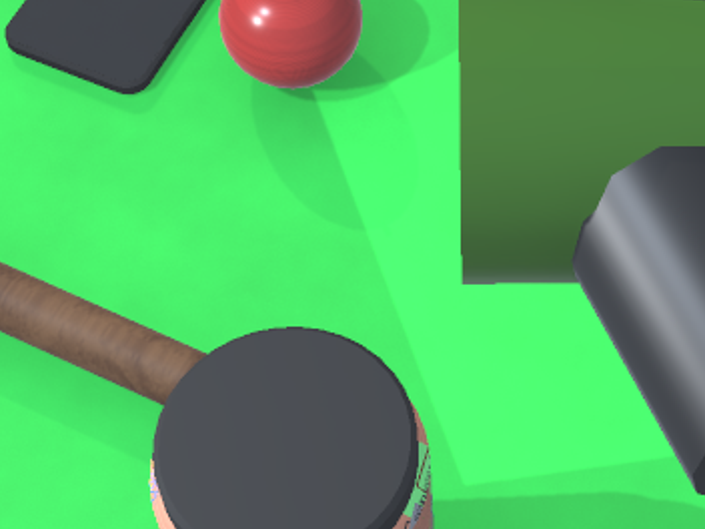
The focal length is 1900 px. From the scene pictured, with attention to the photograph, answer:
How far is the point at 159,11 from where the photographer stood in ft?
2.774

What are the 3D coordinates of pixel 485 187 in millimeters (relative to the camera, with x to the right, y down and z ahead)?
(24, -14, 340)

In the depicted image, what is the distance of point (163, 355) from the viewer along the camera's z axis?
0.739m

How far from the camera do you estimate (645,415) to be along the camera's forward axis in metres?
0.742

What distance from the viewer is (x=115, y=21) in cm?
84.4

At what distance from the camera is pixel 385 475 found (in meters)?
0.571

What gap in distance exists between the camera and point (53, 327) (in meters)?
0.750

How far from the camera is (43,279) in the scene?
78.9cm

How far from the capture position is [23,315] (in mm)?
754

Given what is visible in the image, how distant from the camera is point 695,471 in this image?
32.7 cm
